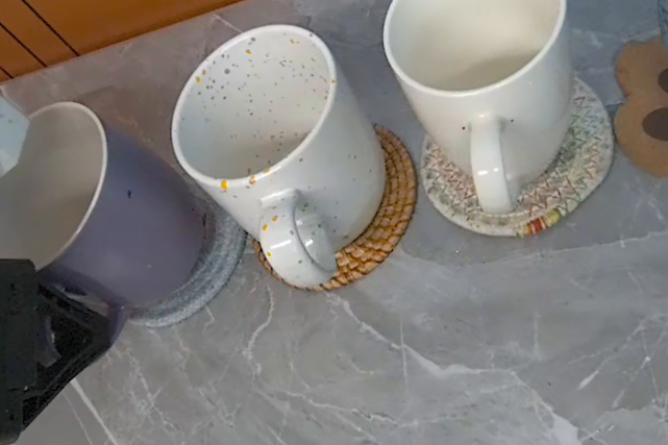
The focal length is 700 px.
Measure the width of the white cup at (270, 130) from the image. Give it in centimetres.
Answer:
I'd estimate 7.9 centimetres.
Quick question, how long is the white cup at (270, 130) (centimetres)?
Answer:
That's around 11.8 centimetres.
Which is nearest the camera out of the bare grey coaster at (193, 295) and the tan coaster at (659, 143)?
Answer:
The tan coaster is nearer.
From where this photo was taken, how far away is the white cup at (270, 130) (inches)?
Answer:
Around 16.4 inches.
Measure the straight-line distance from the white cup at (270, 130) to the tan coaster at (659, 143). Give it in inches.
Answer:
It's about 8.5 inches.
